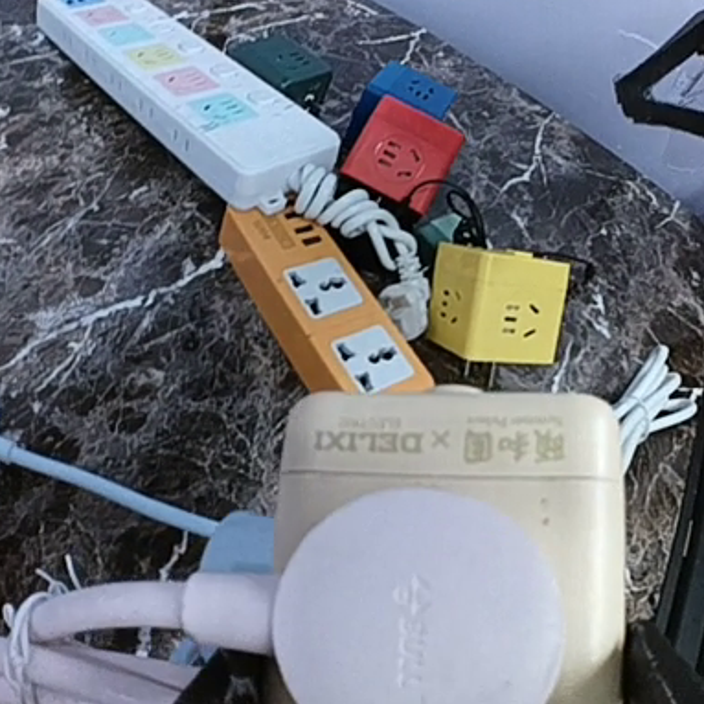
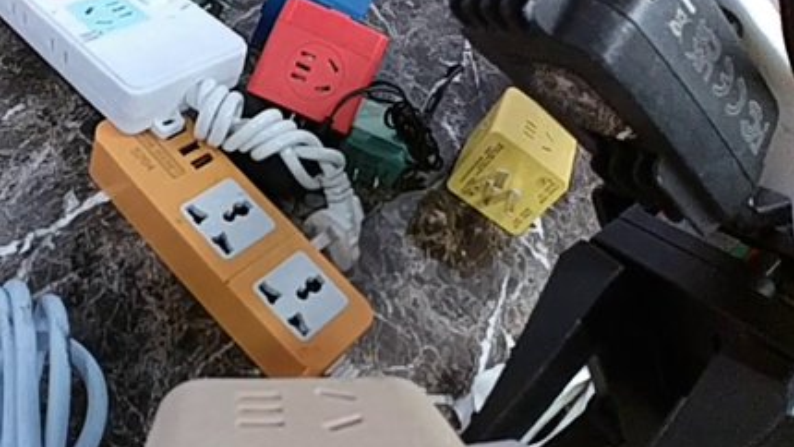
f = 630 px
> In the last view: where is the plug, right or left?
Left
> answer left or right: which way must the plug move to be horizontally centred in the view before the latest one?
Left
